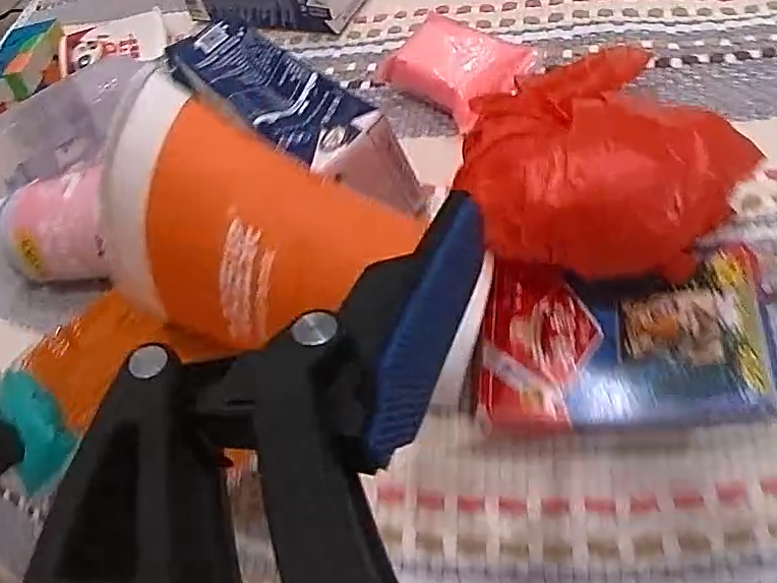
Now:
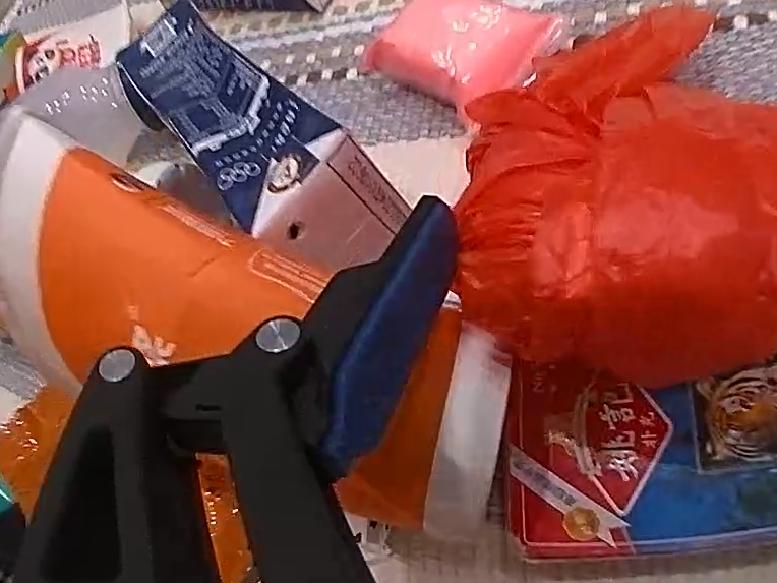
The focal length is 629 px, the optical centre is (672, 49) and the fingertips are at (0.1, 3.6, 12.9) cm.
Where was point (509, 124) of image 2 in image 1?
[500, 113]
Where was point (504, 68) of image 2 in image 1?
[493, 82]
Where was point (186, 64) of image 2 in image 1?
[238, 61]
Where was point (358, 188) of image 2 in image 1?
[385, 155]
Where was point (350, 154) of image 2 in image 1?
[382, 129]
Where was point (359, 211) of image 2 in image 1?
[386, 171]
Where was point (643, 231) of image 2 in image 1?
[588, 191]
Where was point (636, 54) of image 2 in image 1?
[593, 75]
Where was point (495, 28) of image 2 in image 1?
[486, 54]
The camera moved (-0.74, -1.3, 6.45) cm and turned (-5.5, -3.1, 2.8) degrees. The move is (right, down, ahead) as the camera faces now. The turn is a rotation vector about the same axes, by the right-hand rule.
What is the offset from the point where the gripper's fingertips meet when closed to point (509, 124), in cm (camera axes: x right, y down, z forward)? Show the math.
Match in image 1: (500, 113)
Lens distortion: small
With the camera's turn undone = (500, 113) rotated by (5.5, 3.1, -2.8) degrees = (539, 59)
Shift in y = 59 - 124 = -65 px
Pixels from centre = 59 - 49 = 10 px
Depth = (focal length * move down - pixels from centre * move ahead) / shift = (629 * (-1.3) - 10 * 6.45) / (-65) = (-817.7 - 64.5) / (-65) = -882.2 / (-65) = 13.6 cm
Right of the camera = (x - centre x) * depth / focal length = (509 - 672) * 13.6 / 629 = -3.5 cm
Down from the camera = (y - centre y) * depth / focal length = (124 - 49) * 13.6 / 629 = 1.6 cm
From the fingertips = (right, down, depth) - fingertips = (-3.5, 1.6, 13.6) - (0.1, 3.6, 12.9) = (-3.6, -2.0, 0.7) cm
Is that point where the fingertips would close? maybe
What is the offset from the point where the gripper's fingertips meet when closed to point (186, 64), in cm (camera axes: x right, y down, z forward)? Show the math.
Match in image 1: (238, 61)
Lens distortion: too large to triangulate
Depth ~ 16.3 cm
Right of the camera ~ -16.2 cm
Down from the camera ~ 0.5 cm
From the fingertips = (right, down, depth) - fingertips = (-16.2, 0.5, 16.3) - (0.1, 3.6, 12.9) = (-16.3, -3.1, 3.4) cm
Is that point where the fingertips would close? no
